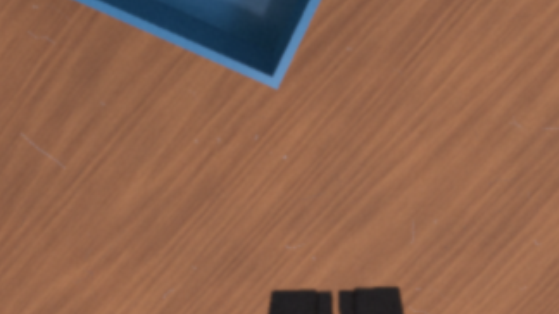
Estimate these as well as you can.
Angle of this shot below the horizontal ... 67 degrees
